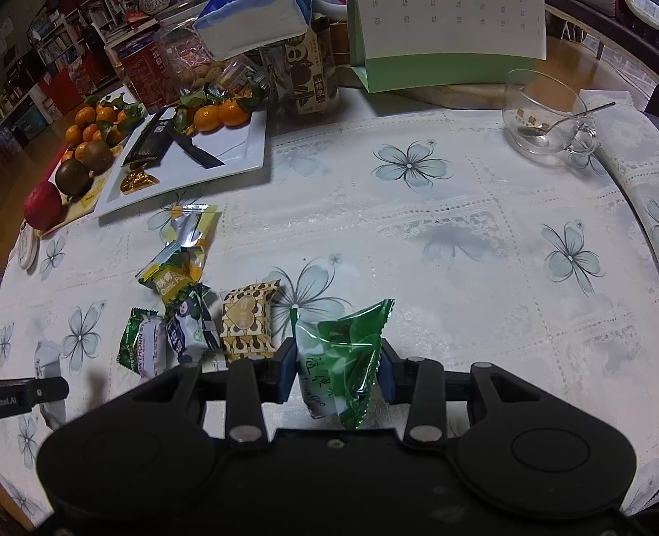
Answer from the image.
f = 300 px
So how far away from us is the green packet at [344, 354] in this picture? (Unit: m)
0.128 m

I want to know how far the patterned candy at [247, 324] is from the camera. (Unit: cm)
20.9 cm

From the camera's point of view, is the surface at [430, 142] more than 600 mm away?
no

